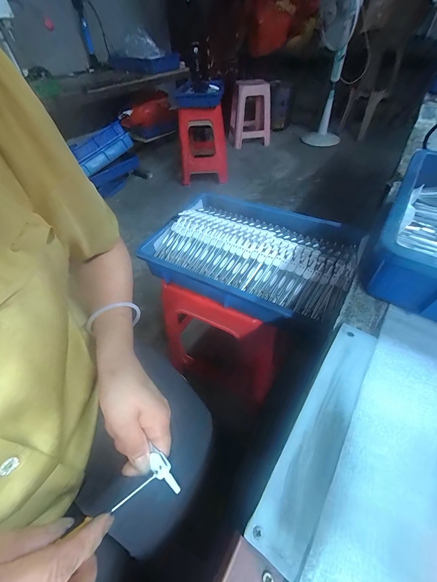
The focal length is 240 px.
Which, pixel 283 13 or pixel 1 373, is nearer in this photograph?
pixel 1 373

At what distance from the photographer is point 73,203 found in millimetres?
244

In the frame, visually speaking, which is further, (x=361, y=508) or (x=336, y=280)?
(x=336, y=280)

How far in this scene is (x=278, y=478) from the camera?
17.0 centimetres

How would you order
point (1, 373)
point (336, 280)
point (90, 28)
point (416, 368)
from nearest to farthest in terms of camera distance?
1. point (1, 373)
2. point (416, 368)
3. point (336, 280)
4. point (90, 28)

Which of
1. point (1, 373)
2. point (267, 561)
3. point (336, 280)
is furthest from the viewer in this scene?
point (336, 280)

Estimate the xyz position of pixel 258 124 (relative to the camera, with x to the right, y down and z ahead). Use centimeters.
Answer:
(35.1, -145.9, 206.1)

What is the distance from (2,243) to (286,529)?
11.14 inches

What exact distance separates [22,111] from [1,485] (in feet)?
0.93

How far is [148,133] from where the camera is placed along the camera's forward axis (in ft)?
5.65

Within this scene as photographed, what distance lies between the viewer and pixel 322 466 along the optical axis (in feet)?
0.57

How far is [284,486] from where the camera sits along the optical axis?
0.17m

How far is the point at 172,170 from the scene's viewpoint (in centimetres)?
176.8

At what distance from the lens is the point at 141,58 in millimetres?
1431

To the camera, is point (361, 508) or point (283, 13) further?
point (283, 13)

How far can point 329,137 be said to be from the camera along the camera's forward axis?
196.2cm

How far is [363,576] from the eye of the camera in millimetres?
137

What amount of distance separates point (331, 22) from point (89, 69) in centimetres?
151.5

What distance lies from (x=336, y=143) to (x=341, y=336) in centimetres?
225.8

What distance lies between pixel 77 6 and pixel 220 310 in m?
2.06

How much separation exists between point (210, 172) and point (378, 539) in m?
1.85

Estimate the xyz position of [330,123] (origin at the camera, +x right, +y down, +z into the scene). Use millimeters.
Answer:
(888, -1322, 1863)

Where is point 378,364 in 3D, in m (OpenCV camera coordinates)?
(0.148, 0.068, 0.218)
